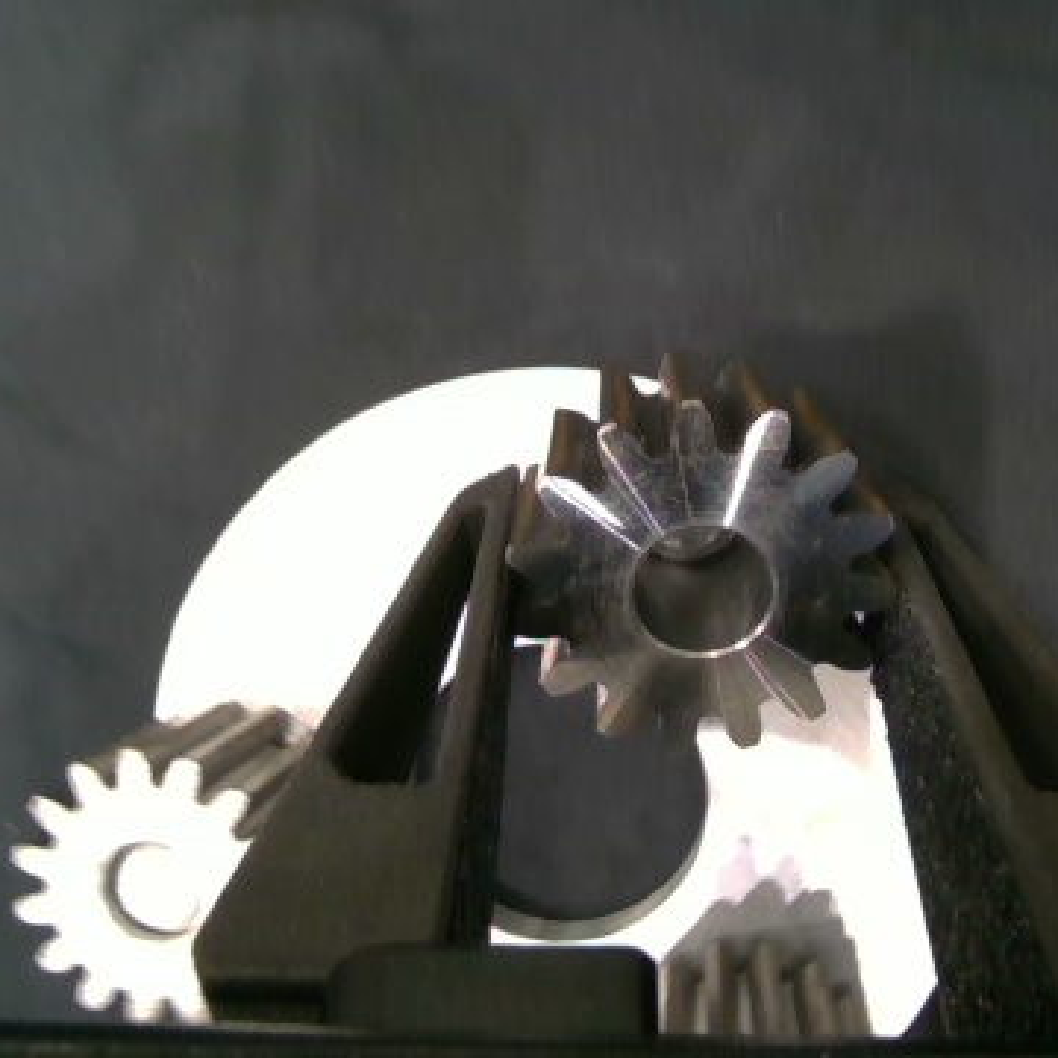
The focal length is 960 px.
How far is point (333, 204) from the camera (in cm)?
15.6
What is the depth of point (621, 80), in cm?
15.0
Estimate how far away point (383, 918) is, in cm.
6.7
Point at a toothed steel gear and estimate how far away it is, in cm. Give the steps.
Location: (139, 856)
Edges: (83, 1006), (188, 719)
Apparent size = √((188 - 83)² + (1006 - 719)²) = 306 px
Real size ≈ 4.3 cm
Depth = focal length × real size / apparent size = 960 × 4.3 / 306 = 13.5 cm
